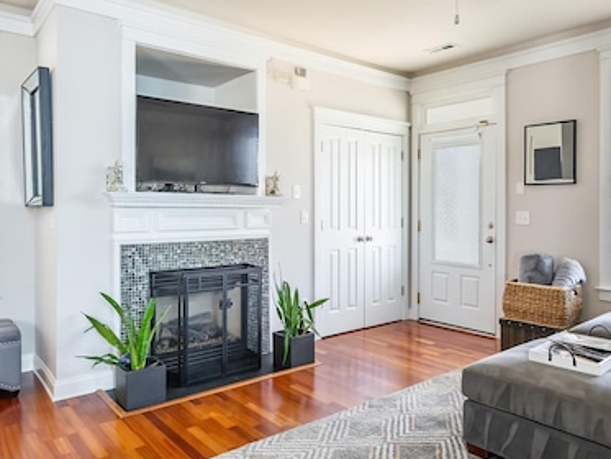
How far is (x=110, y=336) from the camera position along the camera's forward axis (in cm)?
315

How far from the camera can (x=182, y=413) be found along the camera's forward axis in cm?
303

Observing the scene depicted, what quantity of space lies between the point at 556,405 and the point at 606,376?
0.89 feet

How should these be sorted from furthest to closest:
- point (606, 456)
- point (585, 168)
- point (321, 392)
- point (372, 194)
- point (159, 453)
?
point (372, 194) → point (585, 168) → point (321, 392) → point (159, 453) → point (606, 456)

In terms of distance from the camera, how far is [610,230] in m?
3.94

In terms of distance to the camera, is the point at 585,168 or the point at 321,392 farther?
the point at 585,168

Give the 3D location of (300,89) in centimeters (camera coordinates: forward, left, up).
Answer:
(454, 4, 127)

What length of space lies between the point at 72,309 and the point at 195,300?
0.83 m

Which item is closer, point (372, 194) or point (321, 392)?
point (321, 392)

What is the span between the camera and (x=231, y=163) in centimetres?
396

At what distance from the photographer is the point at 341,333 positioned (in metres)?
4.88

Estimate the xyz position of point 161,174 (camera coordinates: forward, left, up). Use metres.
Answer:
(3.59, 1.03, 0.39)

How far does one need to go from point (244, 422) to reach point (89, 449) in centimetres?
83

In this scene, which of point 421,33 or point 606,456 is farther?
point 421,33

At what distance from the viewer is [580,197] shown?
4124 mm

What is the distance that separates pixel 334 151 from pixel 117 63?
83.4 inches

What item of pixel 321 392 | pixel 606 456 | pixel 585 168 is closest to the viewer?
pixel 606 456

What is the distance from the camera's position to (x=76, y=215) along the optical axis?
3.29 meters

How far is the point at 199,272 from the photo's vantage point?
11.9ft

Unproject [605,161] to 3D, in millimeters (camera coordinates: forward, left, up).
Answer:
(3958, -2389, 541)

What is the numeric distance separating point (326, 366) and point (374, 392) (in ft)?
2.17

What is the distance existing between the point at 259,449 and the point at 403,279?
10.7ft

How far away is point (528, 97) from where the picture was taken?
14.6 ft
